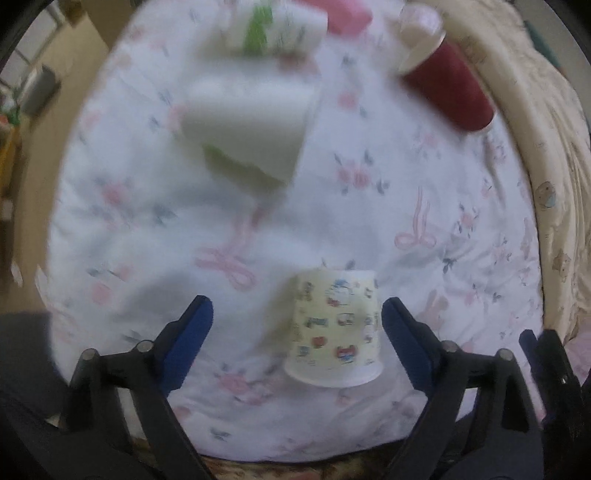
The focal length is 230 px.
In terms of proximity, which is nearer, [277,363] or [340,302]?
[340,302]

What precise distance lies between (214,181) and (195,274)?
0.072m

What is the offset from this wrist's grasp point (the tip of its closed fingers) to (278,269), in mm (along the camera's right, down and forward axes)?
(-14, -10, 41)

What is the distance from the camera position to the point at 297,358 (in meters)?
0.122

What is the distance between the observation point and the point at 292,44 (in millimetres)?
151

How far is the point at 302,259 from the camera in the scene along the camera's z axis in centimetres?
17.6

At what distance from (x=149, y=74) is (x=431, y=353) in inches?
11.19

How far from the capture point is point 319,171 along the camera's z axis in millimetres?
179

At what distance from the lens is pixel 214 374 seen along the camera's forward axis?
0.154m

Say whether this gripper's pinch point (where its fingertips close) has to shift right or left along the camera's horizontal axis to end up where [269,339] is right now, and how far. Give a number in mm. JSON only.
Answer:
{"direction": "left", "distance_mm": 21}

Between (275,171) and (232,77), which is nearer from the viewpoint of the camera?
(275,171)

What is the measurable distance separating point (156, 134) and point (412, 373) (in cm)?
23.1

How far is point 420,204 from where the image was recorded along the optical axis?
7.80 inches

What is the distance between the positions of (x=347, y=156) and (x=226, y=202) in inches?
4.25

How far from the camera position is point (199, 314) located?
97 mm

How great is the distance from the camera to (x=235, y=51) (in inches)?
6.28

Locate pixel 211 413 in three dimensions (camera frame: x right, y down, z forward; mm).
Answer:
(-78, 162, 150)

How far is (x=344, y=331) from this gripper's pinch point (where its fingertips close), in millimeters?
35

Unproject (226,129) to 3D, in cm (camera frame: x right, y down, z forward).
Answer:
(-4.1, -6.2, 11.7)

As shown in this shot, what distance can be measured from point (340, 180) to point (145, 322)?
196mm

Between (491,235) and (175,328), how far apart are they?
34.7 cm

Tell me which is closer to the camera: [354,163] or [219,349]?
[219,349]

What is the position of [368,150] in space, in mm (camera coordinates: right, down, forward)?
(65, -79, 190)

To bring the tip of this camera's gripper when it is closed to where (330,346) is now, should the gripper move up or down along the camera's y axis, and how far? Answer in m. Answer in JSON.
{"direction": "down", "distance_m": 0.028}

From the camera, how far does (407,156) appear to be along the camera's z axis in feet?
0.653
